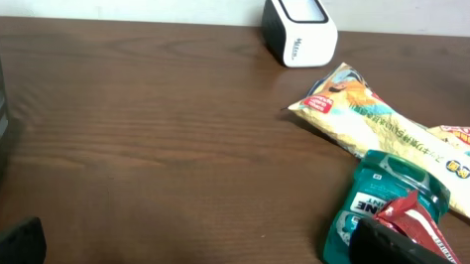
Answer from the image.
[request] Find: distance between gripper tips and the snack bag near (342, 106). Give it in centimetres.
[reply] 29 centimetres
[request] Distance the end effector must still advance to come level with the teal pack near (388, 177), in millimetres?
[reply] 157 millimetres
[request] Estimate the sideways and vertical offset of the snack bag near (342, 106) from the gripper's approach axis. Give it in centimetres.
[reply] 16 centimetres to the right; 6 centimetres down
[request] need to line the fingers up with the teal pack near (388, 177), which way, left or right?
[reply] right
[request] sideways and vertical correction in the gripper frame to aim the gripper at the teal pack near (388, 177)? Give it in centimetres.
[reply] 17 centimetres to the right; 9 centimetres down
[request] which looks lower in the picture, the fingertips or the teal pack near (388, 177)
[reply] the fingertips
